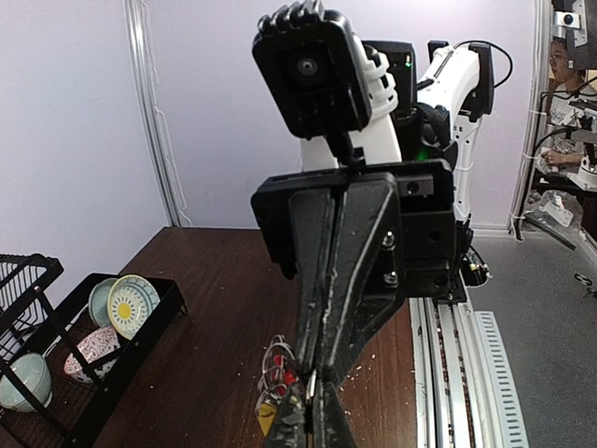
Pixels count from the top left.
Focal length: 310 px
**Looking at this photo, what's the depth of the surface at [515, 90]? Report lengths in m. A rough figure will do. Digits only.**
0.58

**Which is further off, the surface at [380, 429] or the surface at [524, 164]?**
surface at [524, 164]

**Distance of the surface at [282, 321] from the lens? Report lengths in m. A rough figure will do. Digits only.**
0.56

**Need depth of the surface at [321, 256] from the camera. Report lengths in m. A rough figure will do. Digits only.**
0.11

